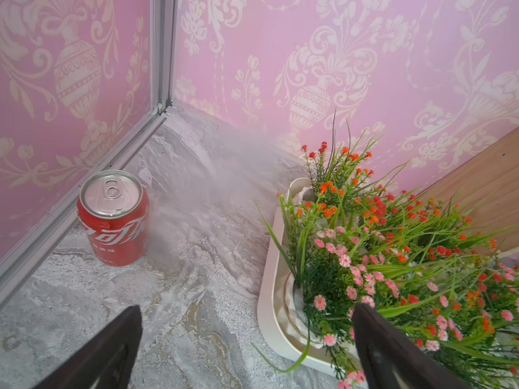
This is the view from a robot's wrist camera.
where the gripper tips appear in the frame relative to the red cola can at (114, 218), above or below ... below
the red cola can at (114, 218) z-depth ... 20 cm
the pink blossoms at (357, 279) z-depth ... 20 cm
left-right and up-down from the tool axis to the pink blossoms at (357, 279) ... right 10 cm, down 7 cm
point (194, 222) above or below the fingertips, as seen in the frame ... above
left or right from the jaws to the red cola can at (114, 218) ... left
